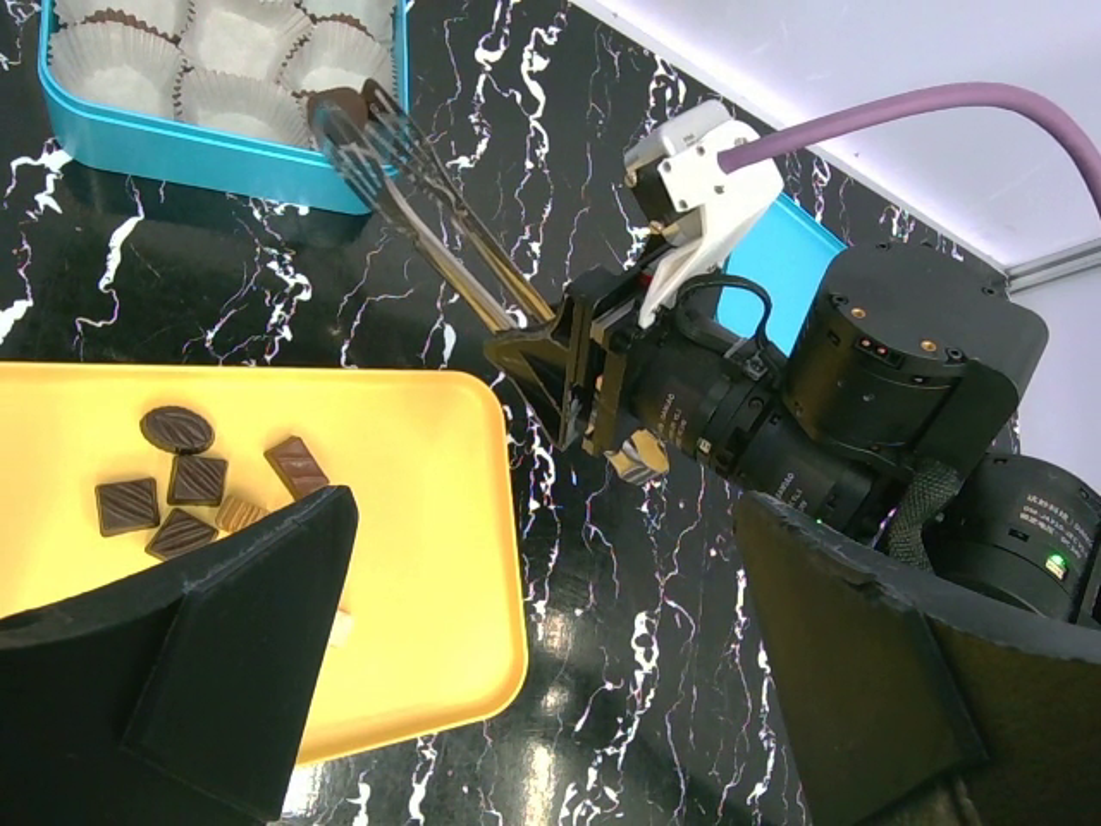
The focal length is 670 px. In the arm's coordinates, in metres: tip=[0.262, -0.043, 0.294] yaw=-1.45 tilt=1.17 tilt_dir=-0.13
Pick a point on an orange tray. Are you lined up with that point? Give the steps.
Orange tray: at (434, 654)
Going straight down, the gripper lands at: (301, 550)
Error right in the image ≈ 0.084 m
Error up in the image ≈ -0.061 m
Image right, in the arm's axes = (cos(yaw), sin(yaw)) = (cos(-1.45), sin(-1.45)) = (0.121, -0.993)
Image up, in the arm's axes = (-sin(yaw), cos(yaw)) = (0.993, 0.121)
Move = error right · image right + error up · image up = 0.084 · (0.121, -0.993) + (-0.061) · (0.993, 0.121) = (-0.050, -0.091) m
New position = tip + move = (0.262, -0.043) + (-0.050, -0.091) = (0.212, -0.134) m
Distance to move = √((-0.050)² + (-0.091)²) = 0.104 m
Lined up (within 0.02 m)? 0.104 ≥ 0.02, so no
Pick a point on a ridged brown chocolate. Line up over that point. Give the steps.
Ridged brown chocolate: at (181, 431)
Going straight down, the gripper lands at: (301, 550)
Error right in the image ≈ -0.070 m
Error up in the image ≈ 0.060 m
Image right, in the arm's axes = (cos(yaw), sin(yaw)) = (cos(-1.45), sin(-1.45)) = (0.121, -0.993)
Image up, in the arm's axes = (-sin(yaw), cos(yaw)) = (0.993, 0.121)
Move = error right · image right + error up · image up = -0.070 · (0.121, -0.993) + 0.060 · (0.993, 0.121) = (0.051, 0.077) m
New position = tip + move = (0.262, -0.043) + (0.051, 0.077) = (0.313, 0.034) m
Distance to move = √(0.051² + 0.077²) = 0.092 m
Lined up before moving (within 0.02 m)? 0.092 ≥ 0.02, so no
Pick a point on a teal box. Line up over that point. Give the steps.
Teal box: at (109, 138)
Going straight down, the gripper lands at: (301, 550)
Error right in the image ≈ -0.123 m
Error up in the image ≈ 0.204 m
Image right, in the arm's axes = (cos(yaw), sin(yaw)) = (cos(-1.45), sin(-1.45)) = (0.121, -0.993)
Image up, in the arm's axes = (-sin(yaw), cos(yaw)) = (0.993, 0.121)
Move = error right · image right + error up · image up = -0.123 · (0.121, -0.993) + 0.204 · (0.993, 0.121) = (0.188, 0.147) m
New position = tip + move = (0.262, -0.043) + (0.188, 0.147) = (0.450, 0.104) m
Distance to move = √(0.188² + 0.147²) = 0.239 m
Lined up before moving (within 0.02 m)? 0.239 ≥ 0.02, so no
